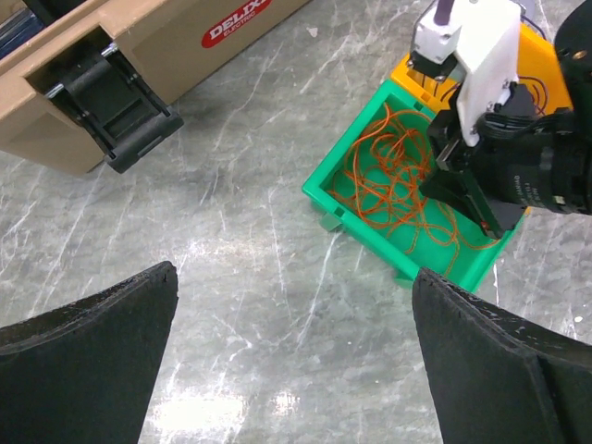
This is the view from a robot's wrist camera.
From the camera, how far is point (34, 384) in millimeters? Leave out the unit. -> 74
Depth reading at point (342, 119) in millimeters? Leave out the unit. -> 404
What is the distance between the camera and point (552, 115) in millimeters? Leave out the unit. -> 220
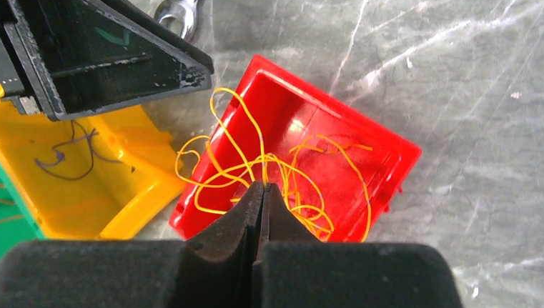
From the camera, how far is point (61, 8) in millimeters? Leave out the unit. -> 153
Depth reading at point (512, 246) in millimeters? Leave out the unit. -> 229
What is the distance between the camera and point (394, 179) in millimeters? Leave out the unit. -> 179
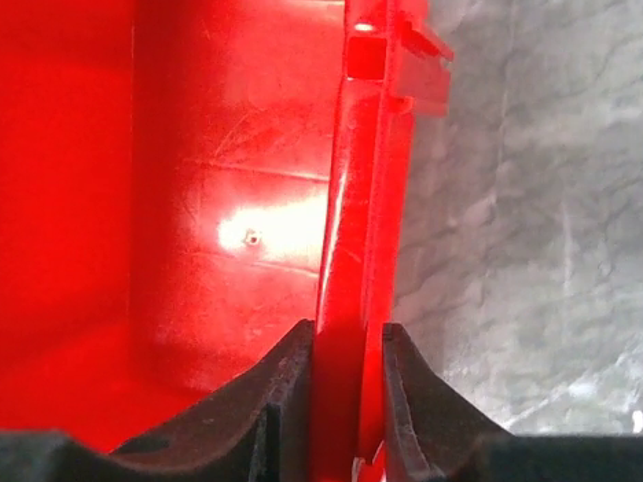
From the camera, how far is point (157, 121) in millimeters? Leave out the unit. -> 204
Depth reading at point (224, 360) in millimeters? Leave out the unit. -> 215
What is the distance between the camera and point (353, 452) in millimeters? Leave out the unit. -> 127
